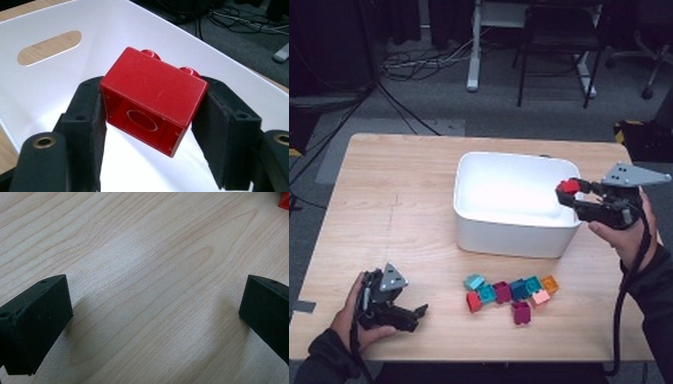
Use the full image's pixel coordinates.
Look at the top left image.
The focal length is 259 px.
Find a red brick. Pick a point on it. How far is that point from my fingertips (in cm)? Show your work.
Where the fingertips would meet: pixel (149, 93), depth ≈ 11.2 cm
Red brick: pixel (153, 100), depth ≈ 8.6 cm
Ahead = object depth − fingertip depth = 8.6 − 11.2 = -2.6 cm
Right of the fingertips ≈ -0.1 cm
Down from the fingertips ≈ 0.1 cm
Total distance = √(ahead² + right² + down²) = √((-2.6)² + (-0.1)² + 0.1²) = 2.6 cm
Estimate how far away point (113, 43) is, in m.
0.337
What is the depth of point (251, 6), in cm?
209.3
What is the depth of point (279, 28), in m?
1.840
